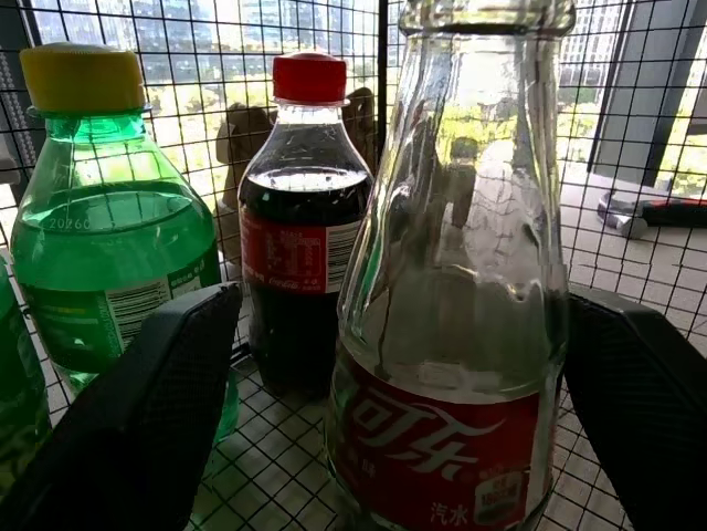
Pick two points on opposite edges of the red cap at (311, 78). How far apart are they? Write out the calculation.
Actual size: about 2.8 cm
Edge pixels: (274, 78), (345, 78)
Size in pixels = 345 - 274 = 71 px
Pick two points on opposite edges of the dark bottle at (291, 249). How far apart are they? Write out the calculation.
Actual size: about 15.4 cm
Edge pixels: (264, 381), (332, 57)
Size in pixels = sqrt((332 - 264)^2 + (381 - 57)^2) = 331 px
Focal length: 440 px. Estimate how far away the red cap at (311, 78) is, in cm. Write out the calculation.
Depth = focal length * actual size / size in pixels = 440 * 2.8 / 71 = 17.4 cm
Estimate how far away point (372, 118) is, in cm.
31.7
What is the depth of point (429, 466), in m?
0.089
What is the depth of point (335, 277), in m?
0.187
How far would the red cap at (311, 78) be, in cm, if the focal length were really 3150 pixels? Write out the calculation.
Depth = focal length * actual size / size in pixels = 3150 * 2.8 / 71 = 124.2 cm
